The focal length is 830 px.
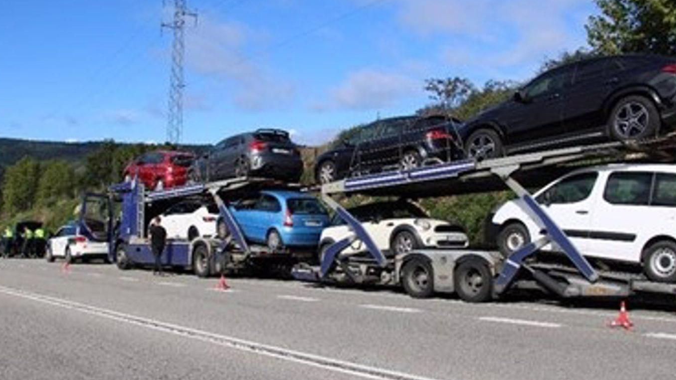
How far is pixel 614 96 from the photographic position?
12.6 m

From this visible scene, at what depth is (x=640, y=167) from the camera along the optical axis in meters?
12.0

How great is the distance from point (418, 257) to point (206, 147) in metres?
11.9

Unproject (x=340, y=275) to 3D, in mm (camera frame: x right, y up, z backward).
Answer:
(62, -1786, -17229)

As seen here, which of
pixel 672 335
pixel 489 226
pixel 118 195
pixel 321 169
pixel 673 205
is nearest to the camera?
pixel 672 335

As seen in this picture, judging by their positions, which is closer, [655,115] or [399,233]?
[655,115]

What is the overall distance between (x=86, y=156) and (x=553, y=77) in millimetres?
62794

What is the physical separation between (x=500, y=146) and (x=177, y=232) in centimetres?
1206

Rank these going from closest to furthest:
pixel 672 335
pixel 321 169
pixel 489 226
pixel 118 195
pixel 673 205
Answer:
pixel 672 335, pixel 673 205, pixel 489 226, pixel 321 169, pixel 118 195

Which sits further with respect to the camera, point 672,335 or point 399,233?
point 399,233

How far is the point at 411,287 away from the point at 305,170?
22.8 meters

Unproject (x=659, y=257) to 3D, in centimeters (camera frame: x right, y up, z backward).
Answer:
(454, -95, -1159)

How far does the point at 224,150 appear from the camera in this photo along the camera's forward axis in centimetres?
2199

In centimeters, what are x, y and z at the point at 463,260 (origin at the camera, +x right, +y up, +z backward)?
(213, -119, -1403)

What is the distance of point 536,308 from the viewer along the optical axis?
511 inches

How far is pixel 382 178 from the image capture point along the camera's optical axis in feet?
53.1

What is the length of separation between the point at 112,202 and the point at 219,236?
26.6 ft

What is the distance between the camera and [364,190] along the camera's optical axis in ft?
55.4

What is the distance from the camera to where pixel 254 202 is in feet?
67.9

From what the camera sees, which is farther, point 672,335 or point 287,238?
point 287,238

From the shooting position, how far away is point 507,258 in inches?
529

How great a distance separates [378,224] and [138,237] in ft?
38.0

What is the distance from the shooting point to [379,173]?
16.7 metres
